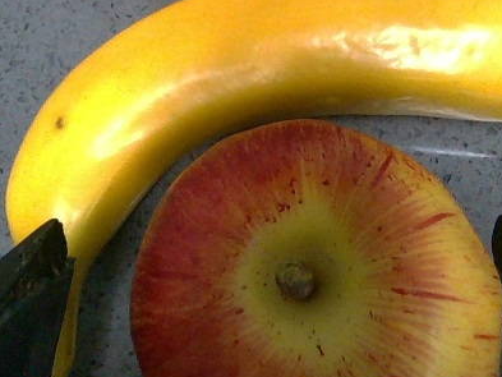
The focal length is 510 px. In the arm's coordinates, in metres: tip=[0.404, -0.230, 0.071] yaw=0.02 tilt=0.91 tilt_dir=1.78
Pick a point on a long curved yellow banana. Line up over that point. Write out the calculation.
Long curved yellow banana: pixel (327, 59)
Spot straight below the gripper: (267, 225)
Error right in the picture ~ 0.014 m
Error up in the picture ~ 0.042 m
Picture right, in the arm's axes = (cos(yaw), sin(yaw)) = (cos(0.02), sin(0.02)) = (1.000, 0.020)
Picture up, in the arm's axes = (-sin(yaw), cos(yaw)) = (-0.020, 1.000)
Move = error right * picture right + error up * picture up = 0.014 * (1.000, 0.020) + 0.042 * (-0.020, 1.000) = (0.013, 0.042) m
Target = tip + move = (0.404, -0.230) + (0.013, 0.042) = (0.417, -0.188) m
Distance to move = sqrt(0.013**2 + 0.042**2) = 0.044 m
Lined up before the move (within 0.02 m)? 0.044 >= 0.02, so no
